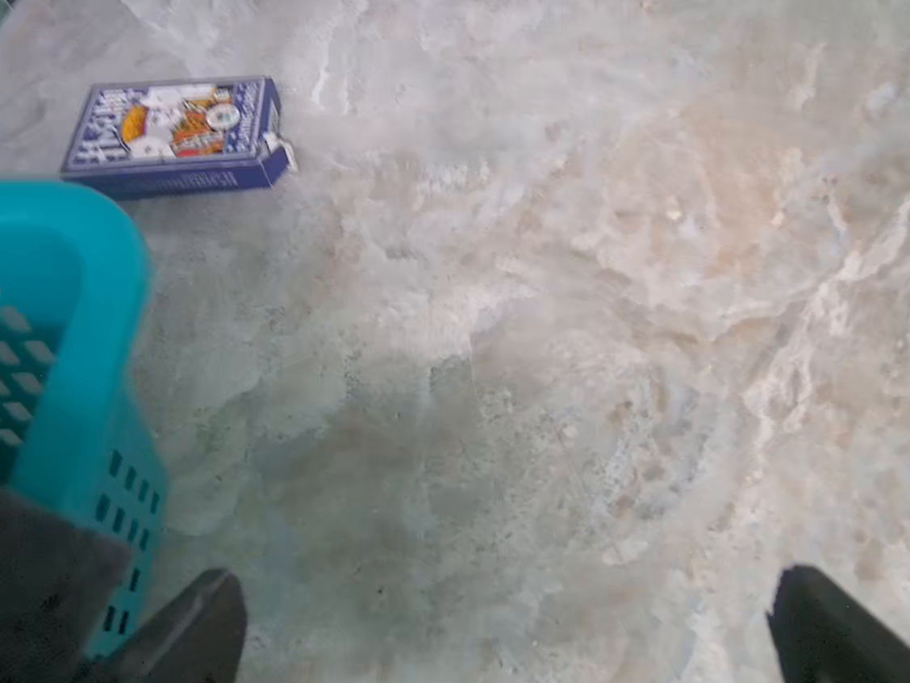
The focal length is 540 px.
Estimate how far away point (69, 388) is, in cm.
11.9
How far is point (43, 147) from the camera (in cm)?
28.4
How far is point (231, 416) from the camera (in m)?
0.213
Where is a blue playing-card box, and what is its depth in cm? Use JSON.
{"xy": [178, 127], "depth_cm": 26.4}
